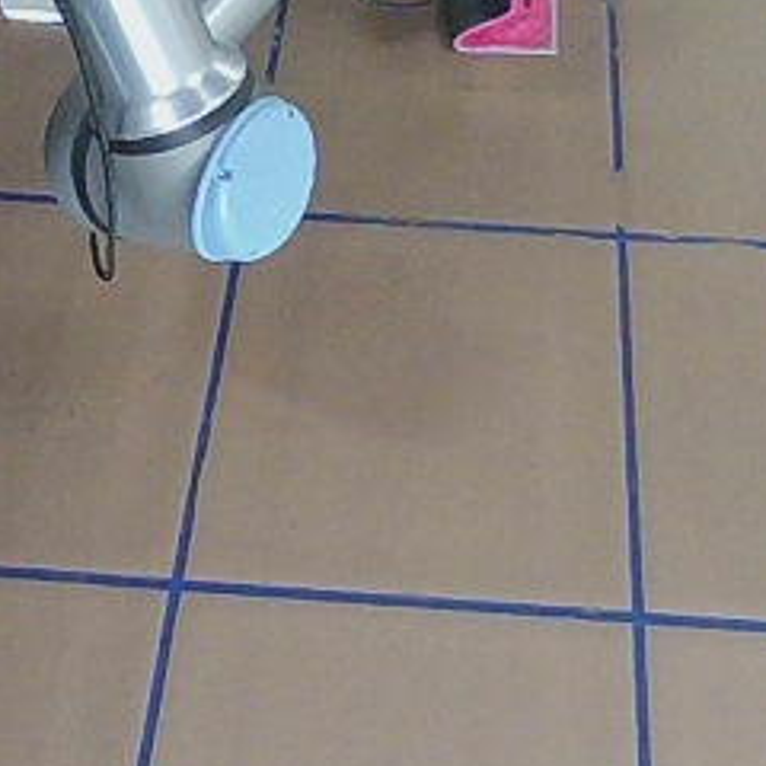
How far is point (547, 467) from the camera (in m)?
1.09
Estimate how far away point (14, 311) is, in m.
1.18
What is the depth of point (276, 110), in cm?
80.4
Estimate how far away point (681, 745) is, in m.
0.95
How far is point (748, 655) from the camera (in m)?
0.98
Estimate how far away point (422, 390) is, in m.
1.13
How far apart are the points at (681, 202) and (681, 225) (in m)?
0.03
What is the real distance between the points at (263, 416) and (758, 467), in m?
0.46
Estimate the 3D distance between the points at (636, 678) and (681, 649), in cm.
4.6
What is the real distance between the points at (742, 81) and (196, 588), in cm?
82.6
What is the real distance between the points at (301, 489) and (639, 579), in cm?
31.0
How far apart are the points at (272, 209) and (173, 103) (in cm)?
10.4
